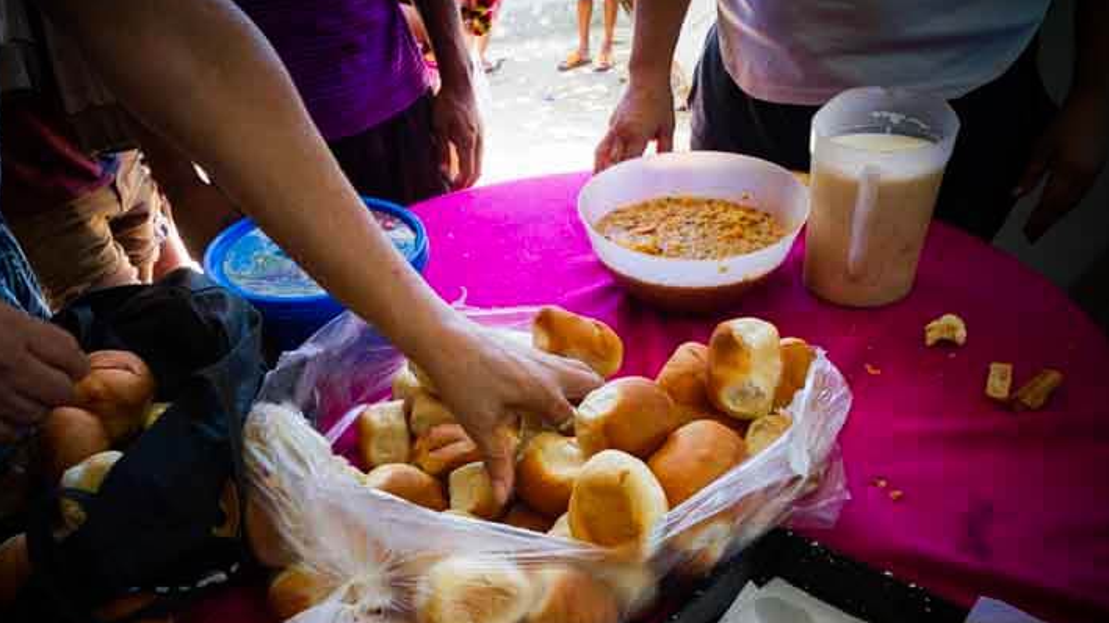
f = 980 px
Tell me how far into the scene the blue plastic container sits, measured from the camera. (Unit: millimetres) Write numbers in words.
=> one thousand seventy-four millimetres
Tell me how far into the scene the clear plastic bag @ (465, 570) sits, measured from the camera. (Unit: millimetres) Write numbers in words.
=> six hundred eighty-four millimetres
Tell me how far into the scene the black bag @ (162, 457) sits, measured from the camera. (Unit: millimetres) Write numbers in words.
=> seven hundred thirty millimetres
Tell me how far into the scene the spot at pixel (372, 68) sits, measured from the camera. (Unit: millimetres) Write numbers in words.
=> one thousand three hundred ninety-eight millimetres
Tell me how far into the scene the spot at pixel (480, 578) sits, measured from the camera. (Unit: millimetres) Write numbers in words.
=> six hundred eighty-one millimetres
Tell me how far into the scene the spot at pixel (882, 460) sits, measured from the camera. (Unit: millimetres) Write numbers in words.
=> eight hundred fifty-three millimetres
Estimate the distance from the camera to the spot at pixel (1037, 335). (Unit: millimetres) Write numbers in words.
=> nine hundred sixty-five millimetres
